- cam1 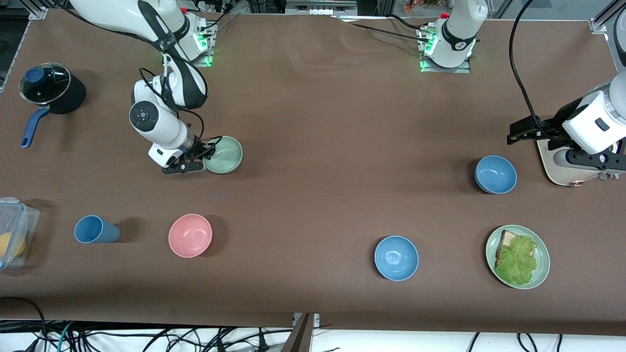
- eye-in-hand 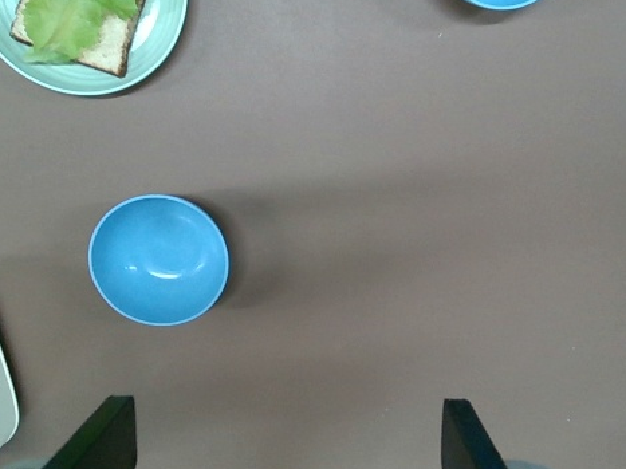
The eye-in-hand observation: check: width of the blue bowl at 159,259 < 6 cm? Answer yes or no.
no

